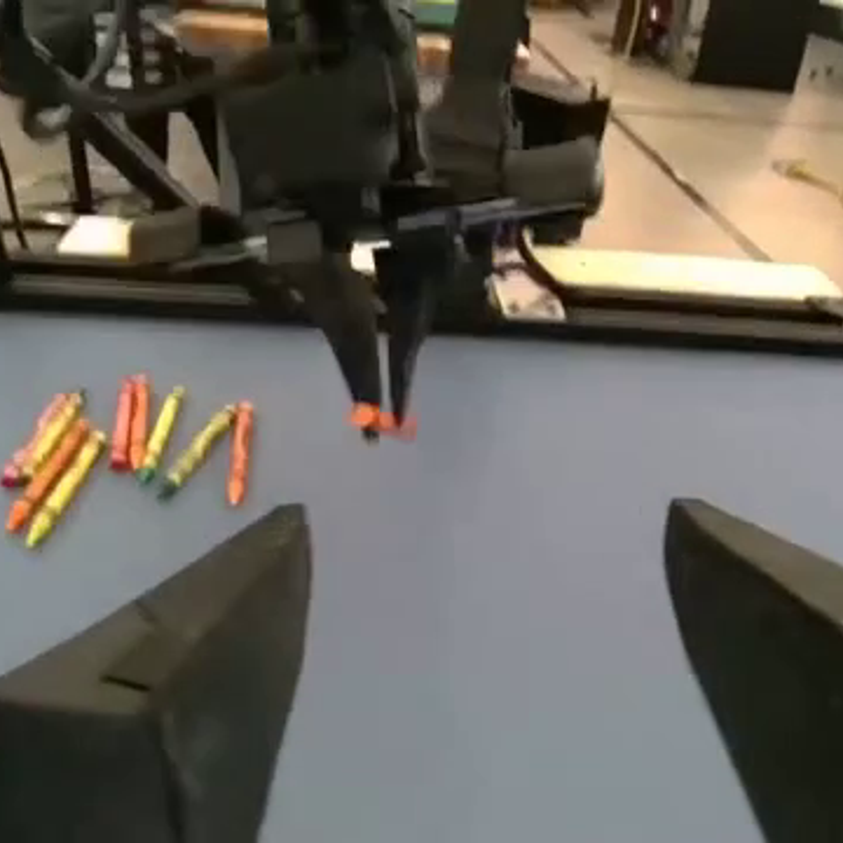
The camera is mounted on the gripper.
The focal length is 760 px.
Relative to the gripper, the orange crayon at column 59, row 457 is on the left.
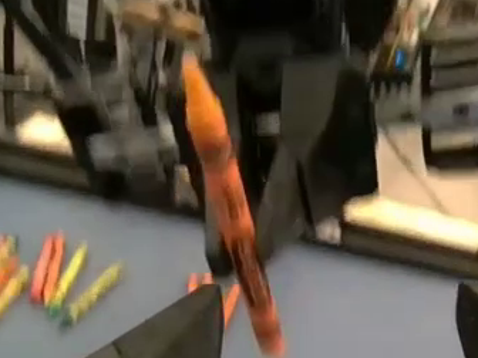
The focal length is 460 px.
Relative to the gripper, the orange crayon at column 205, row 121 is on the left.
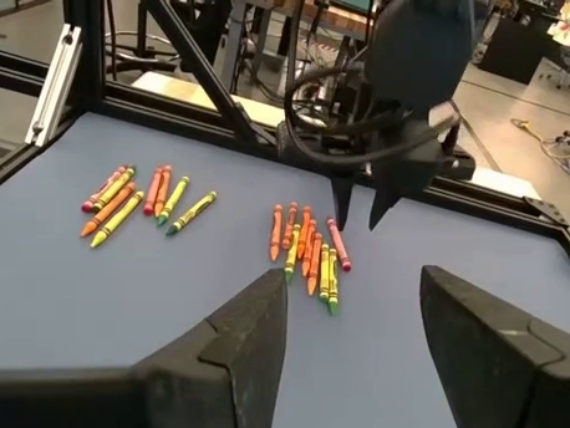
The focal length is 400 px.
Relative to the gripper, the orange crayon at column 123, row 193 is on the left.
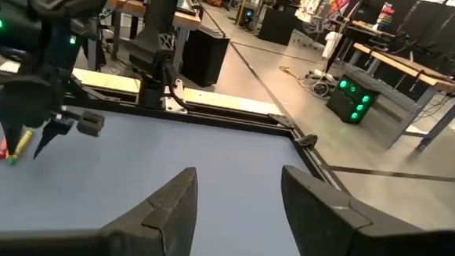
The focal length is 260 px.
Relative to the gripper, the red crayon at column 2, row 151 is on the left.
